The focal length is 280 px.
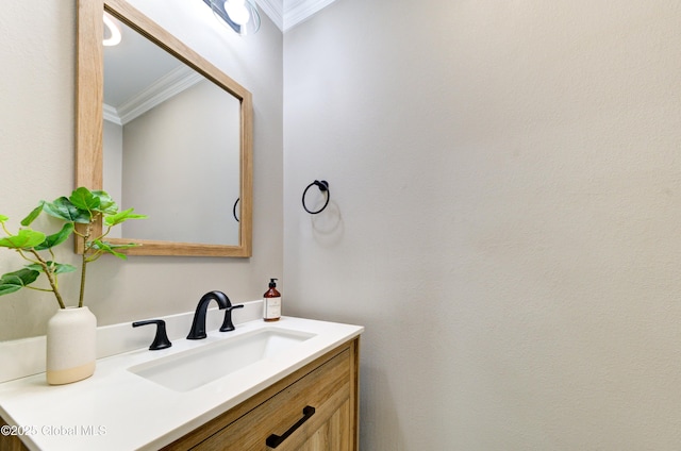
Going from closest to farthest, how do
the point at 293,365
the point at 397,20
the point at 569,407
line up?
the point at 293,365
the point at 569,407
the point at 397,20

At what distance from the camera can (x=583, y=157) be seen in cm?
86

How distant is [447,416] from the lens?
40.4 inches

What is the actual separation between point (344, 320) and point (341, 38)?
1373 millimetres

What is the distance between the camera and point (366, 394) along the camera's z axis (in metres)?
1.20

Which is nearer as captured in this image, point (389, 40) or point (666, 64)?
point (666, 64)

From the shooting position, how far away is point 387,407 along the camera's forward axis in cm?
115

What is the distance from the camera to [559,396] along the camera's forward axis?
33.8 inches

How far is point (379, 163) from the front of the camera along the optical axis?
123 cm

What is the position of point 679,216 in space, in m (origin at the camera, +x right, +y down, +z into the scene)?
(0.92, -0.02, 0.75)

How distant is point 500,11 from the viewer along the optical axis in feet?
3.29

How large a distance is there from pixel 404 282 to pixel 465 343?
30cm

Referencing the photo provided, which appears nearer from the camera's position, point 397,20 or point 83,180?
point 83,180

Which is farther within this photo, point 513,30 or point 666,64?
point 513,30

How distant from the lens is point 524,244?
0.93m

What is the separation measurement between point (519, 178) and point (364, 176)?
1.97 feet

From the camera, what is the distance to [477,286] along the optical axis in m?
1.00

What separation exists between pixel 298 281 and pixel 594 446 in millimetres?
1199

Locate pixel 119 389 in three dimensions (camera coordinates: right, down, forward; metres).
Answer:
(-0.47, 0.35, 0.59)

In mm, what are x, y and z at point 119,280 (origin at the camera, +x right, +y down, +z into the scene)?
(-662, 164, 827)

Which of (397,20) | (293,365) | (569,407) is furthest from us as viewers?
(397,20)

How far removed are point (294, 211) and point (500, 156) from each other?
966mm

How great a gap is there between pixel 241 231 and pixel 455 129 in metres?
0.99
